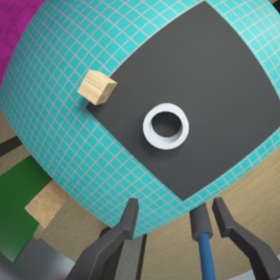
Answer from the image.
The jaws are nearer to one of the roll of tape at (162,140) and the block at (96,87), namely the roll of tape.
